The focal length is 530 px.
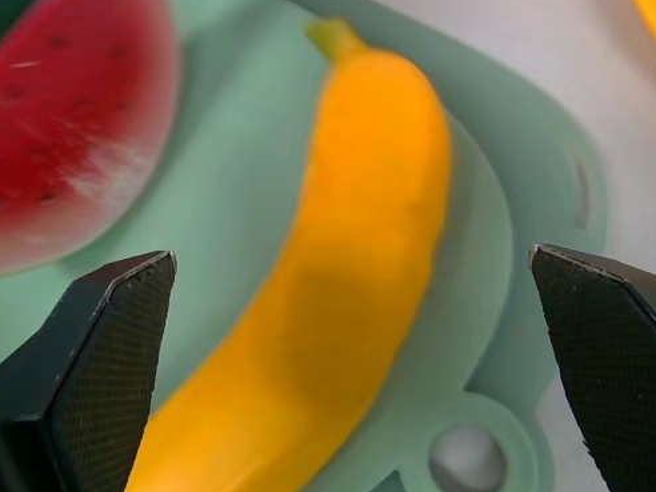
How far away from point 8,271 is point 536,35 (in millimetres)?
197

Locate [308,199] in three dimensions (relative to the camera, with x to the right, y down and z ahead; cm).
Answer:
(-0.6, -1.3, 14.6)

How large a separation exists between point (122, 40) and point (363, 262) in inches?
4.30

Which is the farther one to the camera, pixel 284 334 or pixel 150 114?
pixel 150 114

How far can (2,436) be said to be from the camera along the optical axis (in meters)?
0.054

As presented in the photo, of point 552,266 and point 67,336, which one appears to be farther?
point 552,266

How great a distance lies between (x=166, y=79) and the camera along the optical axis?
0.589 feet

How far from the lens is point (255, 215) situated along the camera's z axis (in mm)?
185

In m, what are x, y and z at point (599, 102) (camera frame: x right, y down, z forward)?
(0.088, -0.047, 0.173)

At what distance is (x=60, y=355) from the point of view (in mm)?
62

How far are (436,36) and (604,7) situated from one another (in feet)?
0.186

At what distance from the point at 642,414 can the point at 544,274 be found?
0.032 meters

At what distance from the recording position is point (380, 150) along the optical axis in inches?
5.62

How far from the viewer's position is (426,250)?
13.9cm

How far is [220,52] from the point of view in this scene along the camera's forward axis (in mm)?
213

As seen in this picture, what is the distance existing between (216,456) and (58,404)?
77 mm

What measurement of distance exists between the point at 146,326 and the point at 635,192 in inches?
5.83

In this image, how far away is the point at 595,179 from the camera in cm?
16.5

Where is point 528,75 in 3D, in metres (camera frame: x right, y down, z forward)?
(0.068, -0.058, 0.180)

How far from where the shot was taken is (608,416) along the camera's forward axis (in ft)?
0.259

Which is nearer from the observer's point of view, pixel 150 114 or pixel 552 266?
pixel 552 266

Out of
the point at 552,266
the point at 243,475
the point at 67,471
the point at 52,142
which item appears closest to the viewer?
the point at 67,471

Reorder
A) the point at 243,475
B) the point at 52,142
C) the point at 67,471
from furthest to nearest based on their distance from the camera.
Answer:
the point at 52,142 > the point at 243,475 > the point at 67,471
